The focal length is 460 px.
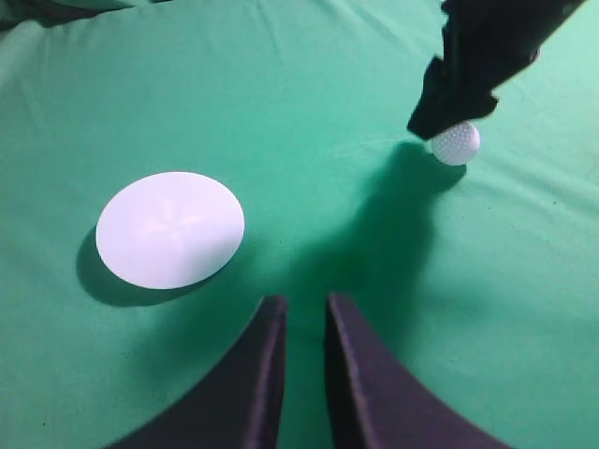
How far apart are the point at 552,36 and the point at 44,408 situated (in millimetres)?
601

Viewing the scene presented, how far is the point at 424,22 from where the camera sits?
0.559 m

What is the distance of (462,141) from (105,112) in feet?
1.186

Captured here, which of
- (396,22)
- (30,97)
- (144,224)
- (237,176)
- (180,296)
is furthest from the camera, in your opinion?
(396,22)

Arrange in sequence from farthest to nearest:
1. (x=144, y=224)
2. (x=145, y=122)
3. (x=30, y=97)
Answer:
(x=30, y=97)
(x=145, y=122)
(x=144, y=224)

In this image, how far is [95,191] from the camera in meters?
0.421

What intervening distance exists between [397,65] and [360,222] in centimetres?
22.0

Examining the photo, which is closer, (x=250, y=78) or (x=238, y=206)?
(x=238, y=206)

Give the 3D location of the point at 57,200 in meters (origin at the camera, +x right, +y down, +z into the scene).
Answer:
(-0.217, -0.007, 0.416)

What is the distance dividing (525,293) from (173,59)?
44.6 centimetres

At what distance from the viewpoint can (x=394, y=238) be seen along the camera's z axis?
370 mm

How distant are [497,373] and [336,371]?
9.73 inches

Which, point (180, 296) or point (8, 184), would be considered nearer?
point (180, 296)

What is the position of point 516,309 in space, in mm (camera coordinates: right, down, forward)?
(152, 71, 327)

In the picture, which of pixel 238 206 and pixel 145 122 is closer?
pixel 238 206

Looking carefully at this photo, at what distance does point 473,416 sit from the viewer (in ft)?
0.936

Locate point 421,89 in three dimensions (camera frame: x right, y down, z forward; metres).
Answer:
(0.127, -0.125, 0.482)

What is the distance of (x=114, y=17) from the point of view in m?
0.615

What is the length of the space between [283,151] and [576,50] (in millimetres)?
343

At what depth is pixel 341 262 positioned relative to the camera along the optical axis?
360 mm

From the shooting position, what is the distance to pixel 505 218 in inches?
14.75

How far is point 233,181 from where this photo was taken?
1.376 ft

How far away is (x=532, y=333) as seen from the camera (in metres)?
0.315
